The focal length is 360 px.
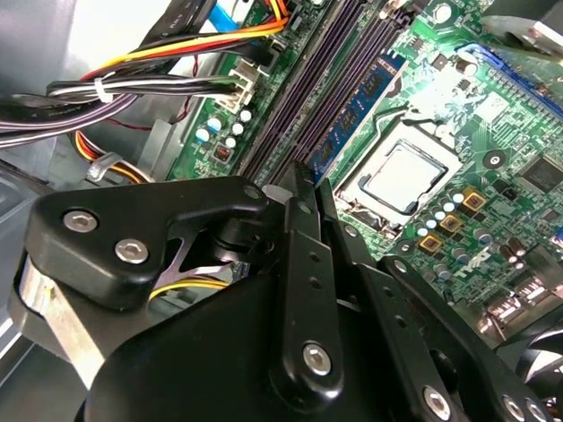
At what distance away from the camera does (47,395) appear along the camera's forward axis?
0.196 m

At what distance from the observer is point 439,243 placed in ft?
0.738

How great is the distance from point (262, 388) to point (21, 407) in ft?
0.640

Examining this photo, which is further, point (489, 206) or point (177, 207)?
point (489, 206)

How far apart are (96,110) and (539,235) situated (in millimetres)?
260

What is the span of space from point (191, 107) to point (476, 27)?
0.506 feet

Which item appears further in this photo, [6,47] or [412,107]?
[6,47]

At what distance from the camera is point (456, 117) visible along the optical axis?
19.0cm

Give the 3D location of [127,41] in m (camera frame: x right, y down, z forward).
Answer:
(-0.088, -0.097, 0.200)

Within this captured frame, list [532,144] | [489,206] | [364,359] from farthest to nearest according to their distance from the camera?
[489,206], [532,144], [364,359]

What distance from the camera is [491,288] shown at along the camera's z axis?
0.819ft

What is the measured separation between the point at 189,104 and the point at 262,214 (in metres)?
0.123

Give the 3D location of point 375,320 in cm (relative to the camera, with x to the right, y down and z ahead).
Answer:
(2.2, 2.6, 8.5)

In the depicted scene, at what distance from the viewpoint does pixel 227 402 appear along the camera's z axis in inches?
2.28

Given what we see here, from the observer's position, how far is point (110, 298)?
70 millimetres

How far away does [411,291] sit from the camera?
113mm

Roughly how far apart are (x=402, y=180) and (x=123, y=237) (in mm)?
169

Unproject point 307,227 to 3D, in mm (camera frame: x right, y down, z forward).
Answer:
(9, 5, 116)

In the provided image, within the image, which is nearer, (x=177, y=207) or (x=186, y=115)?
(x=177, y=207)

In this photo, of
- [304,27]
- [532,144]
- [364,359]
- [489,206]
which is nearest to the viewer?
[364,359]

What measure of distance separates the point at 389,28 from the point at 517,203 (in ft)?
0.432

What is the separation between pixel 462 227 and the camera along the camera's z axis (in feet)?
0.736

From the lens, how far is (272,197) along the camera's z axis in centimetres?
13.5
